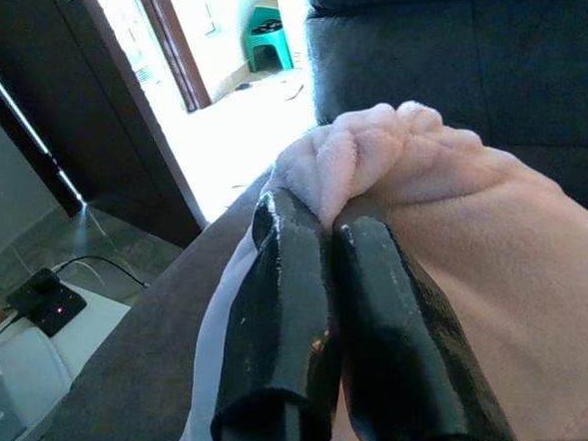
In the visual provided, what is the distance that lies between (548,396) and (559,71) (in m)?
0.53

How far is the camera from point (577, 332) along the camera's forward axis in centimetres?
9.4

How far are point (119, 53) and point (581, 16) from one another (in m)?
0.91

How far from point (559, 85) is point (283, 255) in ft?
1.86

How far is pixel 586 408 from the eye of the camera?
89 mm

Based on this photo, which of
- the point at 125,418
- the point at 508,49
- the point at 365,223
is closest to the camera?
the point at 365,223

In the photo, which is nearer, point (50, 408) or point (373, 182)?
point (373, 182)

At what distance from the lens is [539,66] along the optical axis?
0.49 metres

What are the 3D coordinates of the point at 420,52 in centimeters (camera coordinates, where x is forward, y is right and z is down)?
(55.3, 17.7, -23.5)

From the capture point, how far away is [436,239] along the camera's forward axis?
104 mm

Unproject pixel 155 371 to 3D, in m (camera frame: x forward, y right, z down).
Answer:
(0.385, -0.133, 0.144)

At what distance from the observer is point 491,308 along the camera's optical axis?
0.325 feet

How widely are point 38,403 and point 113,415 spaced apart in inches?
14.45

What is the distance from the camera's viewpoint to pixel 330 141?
9.3 centimetres

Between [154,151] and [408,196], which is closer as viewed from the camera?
[408,196]

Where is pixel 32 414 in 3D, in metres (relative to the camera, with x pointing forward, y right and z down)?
(0.614, -0.397, 0.295)

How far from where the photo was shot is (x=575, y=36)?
0.47m

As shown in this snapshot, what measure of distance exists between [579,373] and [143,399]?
36.6cm

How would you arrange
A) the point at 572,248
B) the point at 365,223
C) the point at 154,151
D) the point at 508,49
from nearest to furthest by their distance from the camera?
the point at 365,223 < the point at 572,248 < the point at 508,49 < the point at 154,151

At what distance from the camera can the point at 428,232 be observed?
10.5 centimetres

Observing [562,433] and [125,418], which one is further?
[125,418]

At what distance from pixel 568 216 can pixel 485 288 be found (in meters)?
0.03

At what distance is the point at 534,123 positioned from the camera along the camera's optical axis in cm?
51.8
